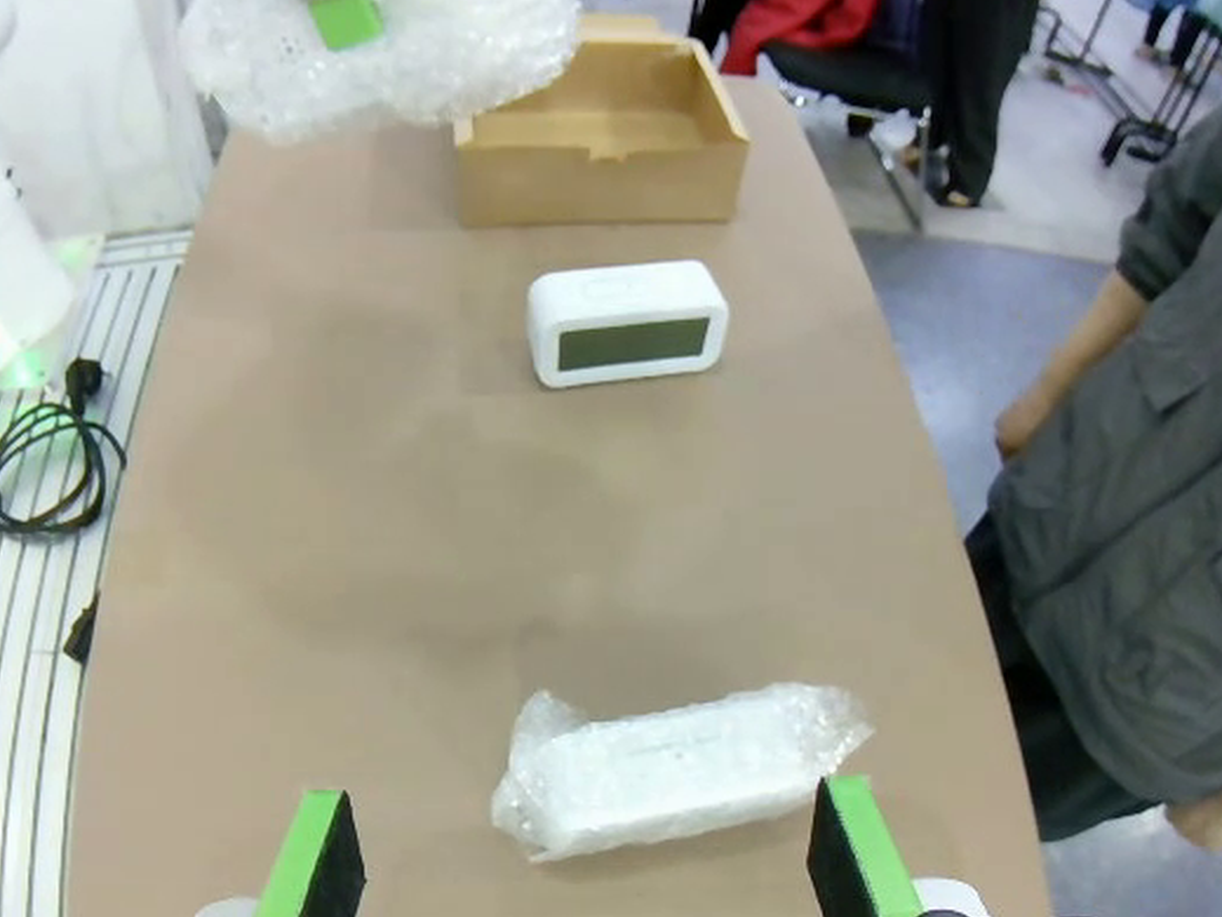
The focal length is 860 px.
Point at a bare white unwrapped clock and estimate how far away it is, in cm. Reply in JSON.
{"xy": [628, 325], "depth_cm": 57.1}
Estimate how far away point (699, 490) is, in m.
0.58
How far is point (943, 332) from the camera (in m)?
1.95
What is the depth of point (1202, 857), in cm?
133.3
